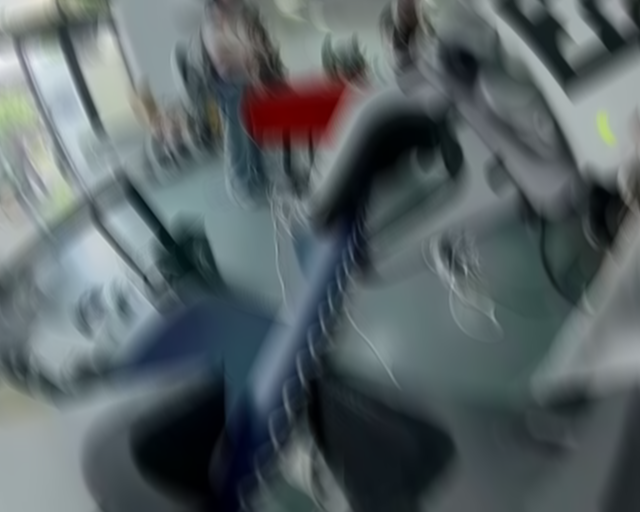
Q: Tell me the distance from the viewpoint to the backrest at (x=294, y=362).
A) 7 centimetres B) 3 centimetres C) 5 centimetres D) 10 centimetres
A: D
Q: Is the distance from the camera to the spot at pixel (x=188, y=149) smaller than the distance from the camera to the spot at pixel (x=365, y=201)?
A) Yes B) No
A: B
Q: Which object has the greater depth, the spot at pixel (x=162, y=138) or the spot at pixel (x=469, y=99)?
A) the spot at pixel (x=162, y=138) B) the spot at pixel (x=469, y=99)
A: A
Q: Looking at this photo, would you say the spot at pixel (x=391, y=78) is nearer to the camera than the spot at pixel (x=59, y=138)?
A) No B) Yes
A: B
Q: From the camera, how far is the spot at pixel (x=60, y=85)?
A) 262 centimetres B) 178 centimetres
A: B
